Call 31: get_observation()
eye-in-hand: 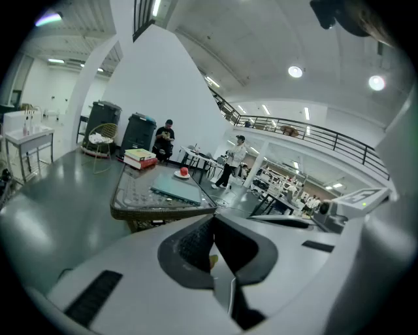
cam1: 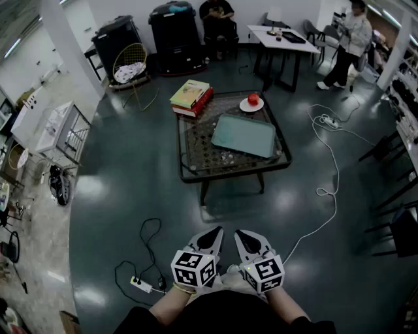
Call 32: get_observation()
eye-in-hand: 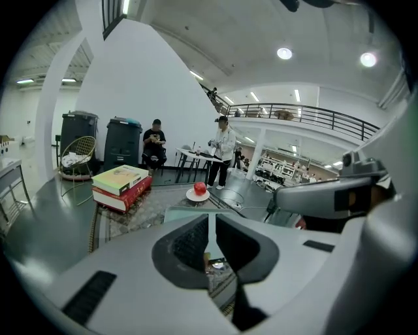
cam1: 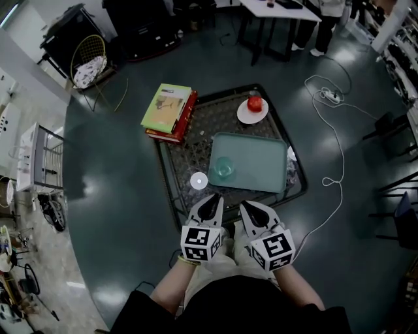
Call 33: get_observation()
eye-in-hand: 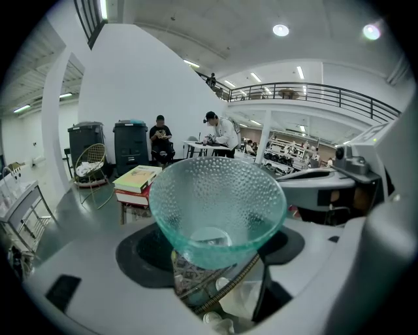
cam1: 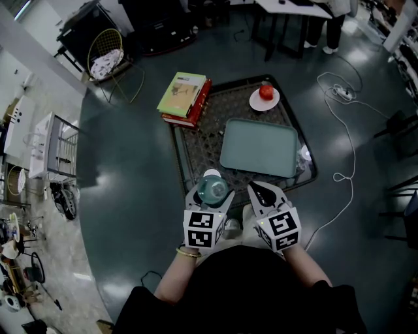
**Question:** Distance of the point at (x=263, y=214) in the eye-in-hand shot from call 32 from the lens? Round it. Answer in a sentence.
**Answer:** The estimated depth of the point at (x=263, y=214) in the eye-in-hand shot from call 32 from the camera is 6 ft.

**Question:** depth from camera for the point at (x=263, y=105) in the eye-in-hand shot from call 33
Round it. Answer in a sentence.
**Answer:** The distance from the camera to the point at (x=263, y=105) in the eye-in-hand shot from call 33 is 11 ft.

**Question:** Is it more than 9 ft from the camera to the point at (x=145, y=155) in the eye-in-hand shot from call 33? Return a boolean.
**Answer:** false

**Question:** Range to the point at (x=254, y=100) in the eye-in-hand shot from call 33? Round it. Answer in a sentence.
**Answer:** Along the camera's viewing axis, the point at (x=254, y=100) in the eye-in-hand shot from call 33 is 12 ft out.

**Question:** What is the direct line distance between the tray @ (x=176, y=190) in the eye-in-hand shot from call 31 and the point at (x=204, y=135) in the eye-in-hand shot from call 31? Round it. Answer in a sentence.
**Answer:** Between the tray @ (x=176, y=190) in the eye-in-hand shot from call 31 and the point at (x=204, y=135) in the eye-in-hand shot from call 31, the distance is 10 ft.

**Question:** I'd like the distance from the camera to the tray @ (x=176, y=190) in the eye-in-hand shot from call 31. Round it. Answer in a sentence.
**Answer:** The tray @ (x=176, y=190) in the eye-in-hand shot from call 31 is at a depth of 2 ft.

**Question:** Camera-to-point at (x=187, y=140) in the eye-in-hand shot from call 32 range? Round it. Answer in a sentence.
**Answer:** The scene depth at the point at (x=187, y=140) in the eye-in-hand shot from call 32 is 9 ft.

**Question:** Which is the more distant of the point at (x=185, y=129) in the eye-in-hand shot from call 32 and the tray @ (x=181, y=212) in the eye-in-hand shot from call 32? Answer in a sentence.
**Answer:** Of the point at (x=185, y=129) in the eye-in-hand shot from call 32 and the tray @ (x=181, y=212) in the eye-in-hand shot from call 32, the more distant from the viewpoint is the point at (x=185, y=129) in the eye-in-hand shot from call 32.

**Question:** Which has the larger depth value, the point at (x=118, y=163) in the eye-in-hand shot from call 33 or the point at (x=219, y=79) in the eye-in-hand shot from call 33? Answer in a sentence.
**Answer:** Between the point at (x=118, y=163) in the eye-in-hand shot from call 33 and the point at (x=219, y=79) in the eye-in-hand shot from call 33, the one lying at greater depth is the point at (x=219, y=79) in the eye-in-hand shot from call 33.

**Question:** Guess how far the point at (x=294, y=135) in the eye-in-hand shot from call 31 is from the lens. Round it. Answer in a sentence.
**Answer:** The depth of the point at (x=294, y=135) in the eye-in-hand shot from call 31 is 12 ft.

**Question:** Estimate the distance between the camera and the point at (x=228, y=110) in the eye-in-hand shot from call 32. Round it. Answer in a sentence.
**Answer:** The point at (x=228, y=110) in the eye-in-hand shot from call 32 lies at roughly 16 ft from the camera.

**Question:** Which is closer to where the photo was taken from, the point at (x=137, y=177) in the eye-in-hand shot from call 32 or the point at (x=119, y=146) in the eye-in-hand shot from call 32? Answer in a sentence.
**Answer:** Of the point at (x=137, y=177) in the eye-in-hand shot from call 32 and the point at (x=119, y=146) in the eye-in-hand shot from call 32, the camera is closer to the point at (x=137, y=177) in the eye-in-hand shot from call 32.

